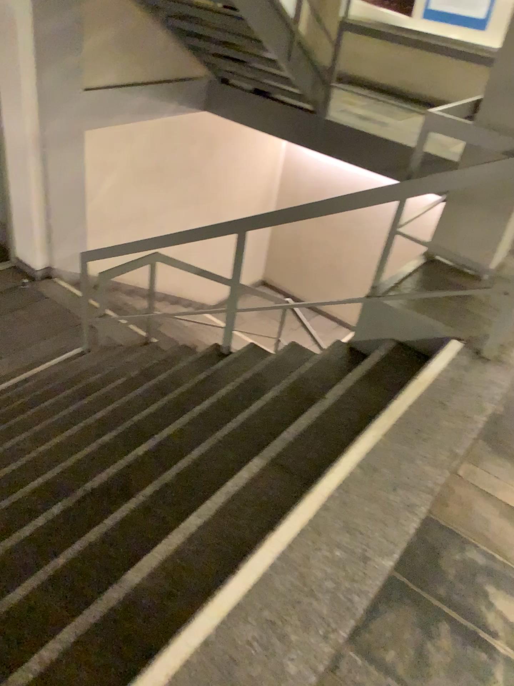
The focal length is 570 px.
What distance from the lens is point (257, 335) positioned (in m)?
3.81

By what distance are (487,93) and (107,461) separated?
2.64m

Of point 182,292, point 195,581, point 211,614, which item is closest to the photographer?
point 211,614

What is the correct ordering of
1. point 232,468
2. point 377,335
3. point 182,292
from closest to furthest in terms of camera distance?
point 232,468 < point 377,335 < point 182,292

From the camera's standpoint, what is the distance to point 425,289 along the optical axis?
3098mm

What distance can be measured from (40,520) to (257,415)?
3.25ft

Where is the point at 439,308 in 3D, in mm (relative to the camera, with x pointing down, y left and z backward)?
(-144, -964, -2977)

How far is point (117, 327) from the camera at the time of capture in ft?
15.6

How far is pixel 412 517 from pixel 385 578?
260 millimetres

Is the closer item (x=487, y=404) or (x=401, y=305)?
(x=487, y=404)

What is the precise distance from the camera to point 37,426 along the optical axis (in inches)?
128

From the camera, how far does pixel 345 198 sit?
286 cm

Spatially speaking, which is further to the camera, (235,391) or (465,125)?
(235,391)

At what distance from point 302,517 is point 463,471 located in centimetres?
63

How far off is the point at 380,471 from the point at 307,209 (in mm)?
1497

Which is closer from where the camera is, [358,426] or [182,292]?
[358,426]

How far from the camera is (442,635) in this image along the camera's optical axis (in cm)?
148

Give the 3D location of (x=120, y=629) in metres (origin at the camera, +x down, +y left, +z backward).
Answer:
(0.80, 0.37, -1.54)

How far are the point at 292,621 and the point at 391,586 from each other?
0.32m

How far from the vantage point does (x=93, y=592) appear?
1742mm

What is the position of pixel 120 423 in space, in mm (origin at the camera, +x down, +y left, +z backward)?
(451, 697, -2906)

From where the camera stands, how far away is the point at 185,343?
4.13 meters

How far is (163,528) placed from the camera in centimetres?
196
